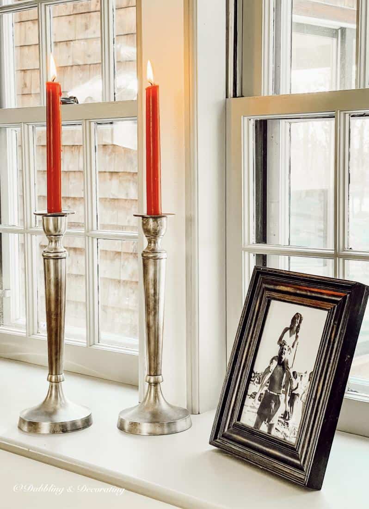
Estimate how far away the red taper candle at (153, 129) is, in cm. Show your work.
Endpoints: (151, 63), (150, 215)
Real span: about 28.2 cm
Span in pixels = sqrt((151 - 150)^2 + (215 - 63)^2) = 152 px
Focal length: about 610 px
Depth = focal length * real span / span in pixels = 610 * 28.2 / 152 = 113.2 cm
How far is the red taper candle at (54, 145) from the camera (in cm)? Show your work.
Endpoints: (53, 58), (52, 214)
Real span: about 29.7 cm
Span in pixels = sqrt((53 - 52)^2 + (214 - 58)^2) = 156 px
Depth = focal length * real span / span in pixels = 610 * 29.7 / 156 = 116.1 cm
